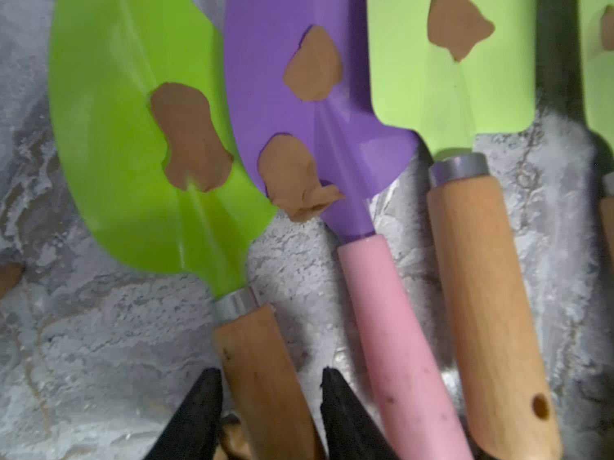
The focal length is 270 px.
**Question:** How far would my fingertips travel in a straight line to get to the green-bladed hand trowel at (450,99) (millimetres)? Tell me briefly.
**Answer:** 116 mm away.

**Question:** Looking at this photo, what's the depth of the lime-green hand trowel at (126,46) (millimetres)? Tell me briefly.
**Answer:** Depth: 92 mm.

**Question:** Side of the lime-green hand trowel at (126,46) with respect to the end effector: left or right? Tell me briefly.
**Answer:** Should be left.

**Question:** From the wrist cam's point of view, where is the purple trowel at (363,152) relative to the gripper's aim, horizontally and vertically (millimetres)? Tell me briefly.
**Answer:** I'd say 34 mm to the right and 66 mm up.

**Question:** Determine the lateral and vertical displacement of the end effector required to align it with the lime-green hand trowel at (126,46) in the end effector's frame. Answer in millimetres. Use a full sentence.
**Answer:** The gripper should go 50 mm to the left and 99 mm up.

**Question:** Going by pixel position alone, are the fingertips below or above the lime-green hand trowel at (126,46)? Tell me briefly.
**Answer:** The fingertips appear below the lime-green hand trowel at (126,46) in the image.

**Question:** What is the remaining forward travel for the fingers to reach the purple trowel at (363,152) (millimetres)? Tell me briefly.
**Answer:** Something like 43 mm.

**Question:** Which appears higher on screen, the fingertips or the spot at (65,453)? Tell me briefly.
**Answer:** In the picture, the fingertips appear higher than the spot at (65,453).

